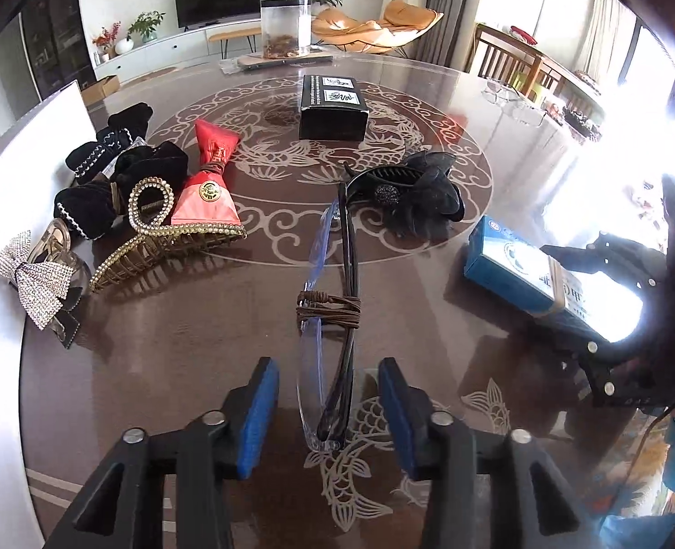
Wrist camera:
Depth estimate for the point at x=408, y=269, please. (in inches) 6.5in.
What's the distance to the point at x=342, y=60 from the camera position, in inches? I'd say 16.0in.
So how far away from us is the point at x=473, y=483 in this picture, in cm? The camera is 4.7cm from the point at x=473, y=483.
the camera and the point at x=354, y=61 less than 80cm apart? Yes.
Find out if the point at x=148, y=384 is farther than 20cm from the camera No.
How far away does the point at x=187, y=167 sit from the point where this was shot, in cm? Maybe 20.0cm.
